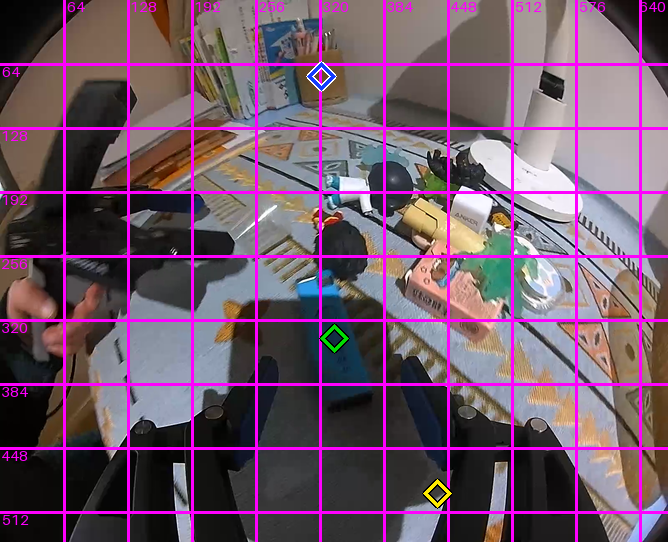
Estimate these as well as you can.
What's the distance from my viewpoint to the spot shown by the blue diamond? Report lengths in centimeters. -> 35.0 cm.
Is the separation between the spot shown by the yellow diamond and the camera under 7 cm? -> No.
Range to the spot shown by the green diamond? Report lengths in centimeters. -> 13.3 cm.
